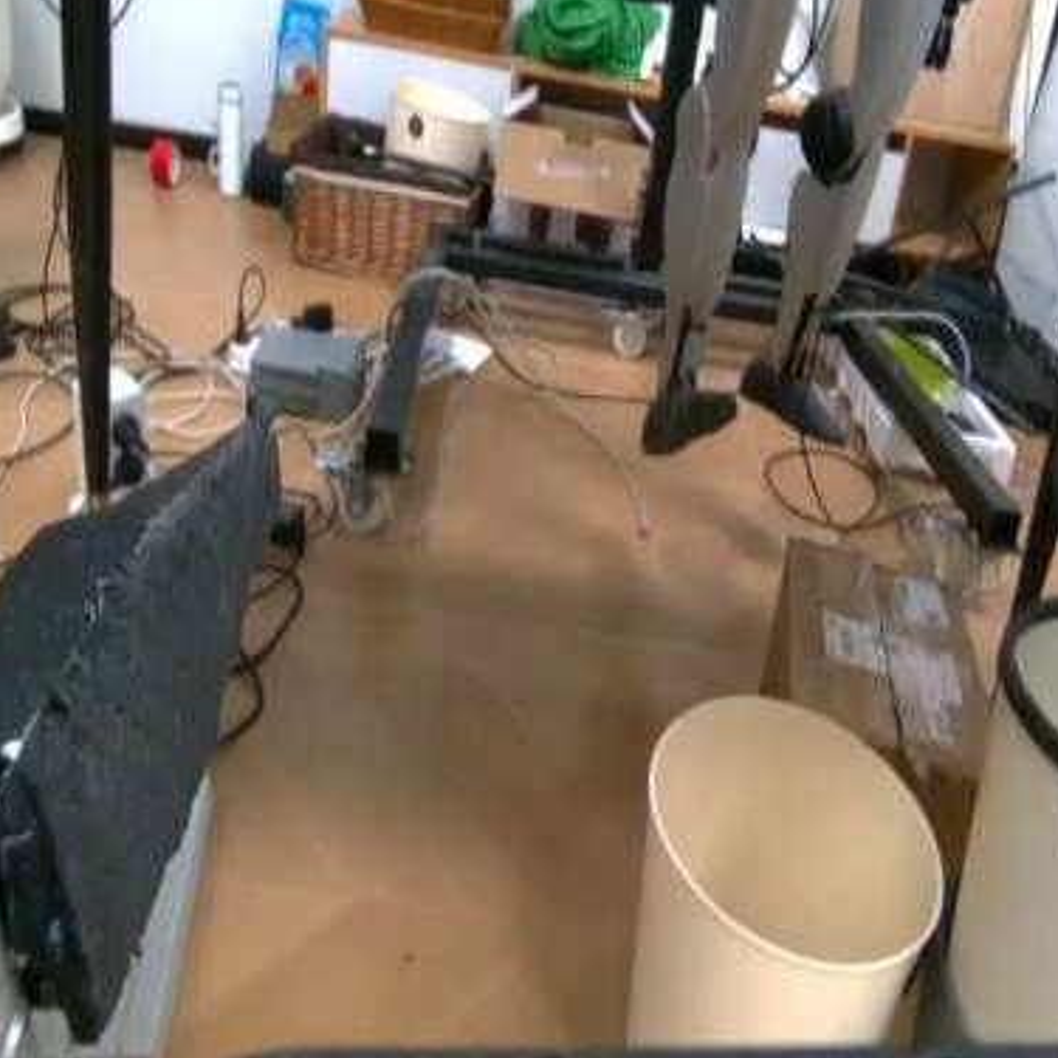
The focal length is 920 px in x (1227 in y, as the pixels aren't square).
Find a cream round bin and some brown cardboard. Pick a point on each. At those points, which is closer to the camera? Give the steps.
Cream round bin: pixel (794, 867), depth ≈ 81.1 cm
Brown cardboard: pixel (890, 667), depth ≈ 95.1 cm
Comparison: 81.1 < 95.1
Answer: cream round bin
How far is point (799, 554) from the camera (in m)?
1.108
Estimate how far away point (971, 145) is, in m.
2.433
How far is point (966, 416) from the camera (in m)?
1.948
